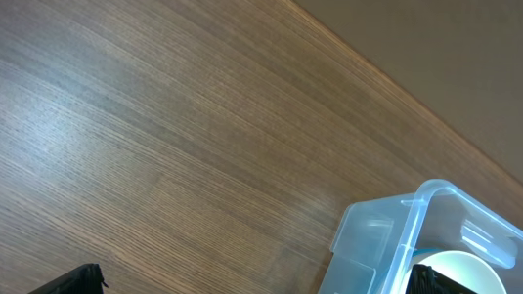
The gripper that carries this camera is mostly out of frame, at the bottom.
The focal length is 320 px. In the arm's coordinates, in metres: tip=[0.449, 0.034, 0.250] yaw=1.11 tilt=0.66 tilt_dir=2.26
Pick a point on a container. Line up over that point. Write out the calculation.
Container: at (433, 220)
Going straight down, the gripper lands at: (181, 230)
Error right in the image ≈ 0.256 m
Error up in the image ≈ 0.013 m
Image right, in the arm's axes = (cos(yaw), sin(yaw)) = (cos(1.11), sin(1.11)) = (0.445, 0.896)
Image up, in the arm's axes = (-sin(yaw), cos(yaw)) = (-0.896, 0.445)
Move = error right × image right + error up × image up = 0.256 × (0.445, 0.896) + 0.013 × (-0.896, 0.445) = (0.102, 0.235) m
New position = tip + move = (0.449, 0.034) + (0.102, 0.235) = (0.551, 0.269) m
Length of the move = √(0.102² + 0.235²) = 0.256 m
Lined up already (within 0.02 m)? 0.256 ≥ 0.02, so no
